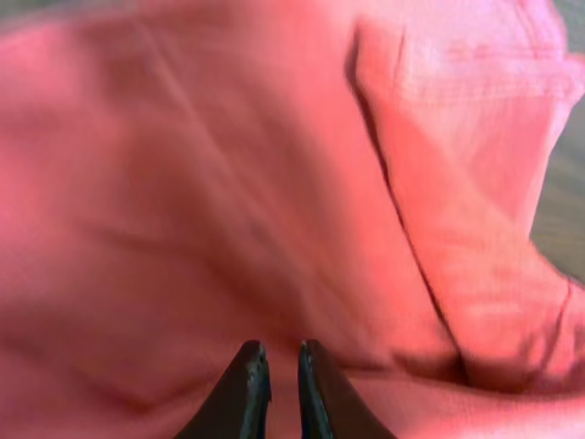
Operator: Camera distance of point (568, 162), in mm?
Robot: 186 millimetres
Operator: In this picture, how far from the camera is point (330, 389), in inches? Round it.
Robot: 3 inches
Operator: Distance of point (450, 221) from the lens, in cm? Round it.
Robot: 15 centimetres
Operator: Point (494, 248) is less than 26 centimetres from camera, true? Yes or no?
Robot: yes
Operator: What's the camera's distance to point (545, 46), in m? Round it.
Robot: 0.20 metres
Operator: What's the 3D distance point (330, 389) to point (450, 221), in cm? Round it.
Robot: 10 centimetres
